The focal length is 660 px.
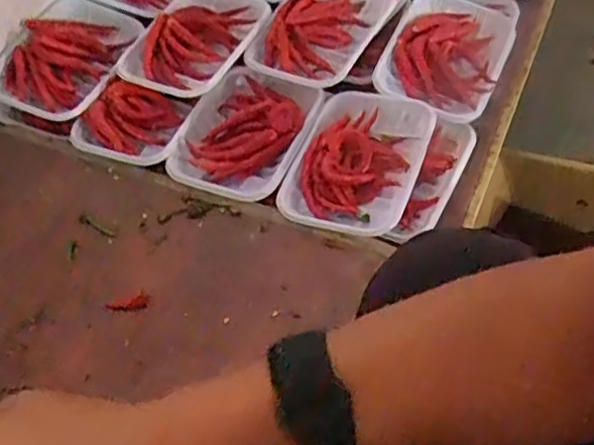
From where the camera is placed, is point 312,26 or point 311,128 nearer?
point 311,128

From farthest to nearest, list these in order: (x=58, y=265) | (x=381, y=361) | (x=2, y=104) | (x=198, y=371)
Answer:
(x=2, y=104) → (x=58, y=265) → (x=198, y=371) → (x=381, y=361)

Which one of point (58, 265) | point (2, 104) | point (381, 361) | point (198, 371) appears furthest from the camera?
point (2, 104)

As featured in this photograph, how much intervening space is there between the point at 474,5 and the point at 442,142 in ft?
0.513

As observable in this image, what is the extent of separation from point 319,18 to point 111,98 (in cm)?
19.2

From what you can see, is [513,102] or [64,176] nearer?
[64,176]

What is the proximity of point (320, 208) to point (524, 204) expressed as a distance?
1.006 ft

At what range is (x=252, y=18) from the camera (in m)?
0.585

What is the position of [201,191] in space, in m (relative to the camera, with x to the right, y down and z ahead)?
(-0.074, -0.024, 0.509)

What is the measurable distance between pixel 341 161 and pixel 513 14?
0.839 ft

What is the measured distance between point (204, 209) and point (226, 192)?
0.070 ft

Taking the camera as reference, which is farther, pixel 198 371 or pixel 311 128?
pixel 311 128

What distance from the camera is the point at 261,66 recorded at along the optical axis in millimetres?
560

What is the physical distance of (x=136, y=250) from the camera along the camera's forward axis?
483mm

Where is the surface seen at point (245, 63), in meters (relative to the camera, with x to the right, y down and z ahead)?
(-0.044, -0.137, 0.570)

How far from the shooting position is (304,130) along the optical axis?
1.709 feet

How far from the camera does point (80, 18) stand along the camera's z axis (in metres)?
0.617

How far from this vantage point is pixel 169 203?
0.506 metres

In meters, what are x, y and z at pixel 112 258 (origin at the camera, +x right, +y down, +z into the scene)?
(-0.134, 0.027, 0.481)

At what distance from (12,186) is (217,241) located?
179 millimetres

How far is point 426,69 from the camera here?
0.558 meters

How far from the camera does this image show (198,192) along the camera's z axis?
510 mm

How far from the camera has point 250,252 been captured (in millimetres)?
477
